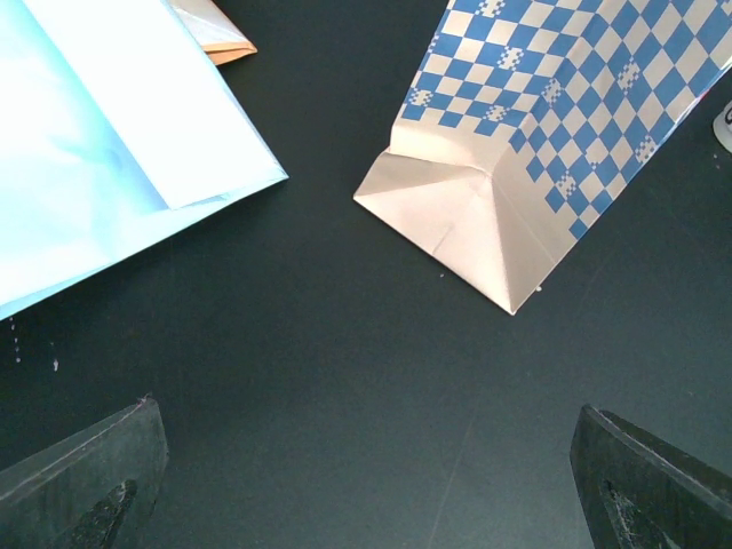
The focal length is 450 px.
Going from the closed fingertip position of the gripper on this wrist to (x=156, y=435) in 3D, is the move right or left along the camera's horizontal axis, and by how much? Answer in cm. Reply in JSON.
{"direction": "left", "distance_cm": 4.5}

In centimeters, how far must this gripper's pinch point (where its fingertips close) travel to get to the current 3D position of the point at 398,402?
20.4

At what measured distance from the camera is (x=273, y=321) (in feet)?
0.981

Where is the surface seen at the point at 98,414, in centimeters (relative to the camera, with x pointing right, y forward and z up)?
(-15.5, 25.6, -7.9)

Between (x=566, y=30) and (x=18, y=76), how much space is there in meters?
0.316

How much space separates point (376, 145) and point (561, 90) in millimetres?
174

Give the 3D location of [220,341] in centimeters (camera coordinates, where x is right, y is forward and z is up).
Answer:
(-9.5, 28.7, -4.1)

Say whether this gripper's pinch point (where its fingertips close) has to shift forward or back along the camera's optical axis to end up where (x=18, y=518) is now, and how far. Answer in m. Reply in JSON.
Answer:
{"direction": "back", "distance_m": 0.038}

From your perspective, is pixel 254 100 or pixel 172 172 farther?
pixel 254 100

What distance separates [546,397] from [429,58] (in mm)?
233

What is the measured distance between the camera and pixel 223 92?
0.338 meters

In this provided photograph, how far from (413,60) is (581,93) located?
0.251 m

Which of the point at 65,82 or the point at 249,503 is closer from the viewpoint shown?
the point at 249,503

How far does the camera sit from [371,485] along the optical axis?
0.269 metres

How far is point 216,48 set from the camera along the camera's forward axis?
1.209 feet

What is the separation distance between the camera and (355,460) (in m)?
0.273

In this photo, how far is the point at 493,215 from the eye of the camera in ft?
1.003

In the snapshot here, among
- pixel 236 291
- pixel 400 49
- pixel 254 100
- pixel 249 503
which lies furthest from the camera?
pixel 400 49

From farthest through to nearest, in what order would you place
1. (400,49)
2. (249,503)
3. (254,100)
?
1. (400,49)
2. (254,100)
3. (249,503)

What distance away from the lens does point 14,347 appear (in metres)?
0.262

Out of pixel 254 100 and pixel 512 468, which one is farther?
pixel 254 100

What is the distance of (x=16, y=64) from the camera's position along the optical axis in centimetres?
27.3

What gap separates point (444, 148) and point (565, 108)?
0.248 ft

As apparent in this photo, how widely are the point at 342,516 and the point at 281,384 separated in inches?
3.34

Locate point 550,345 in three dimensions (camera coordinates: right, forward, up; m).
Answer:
(0.135, 0.331, -0.051)

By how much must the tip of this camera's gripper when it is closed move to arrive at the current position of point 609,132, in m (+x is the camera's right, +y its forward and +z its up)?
(0.113, 0.115, 0.102)

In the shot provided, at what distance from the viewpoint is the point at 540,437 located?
30.1 centimetres
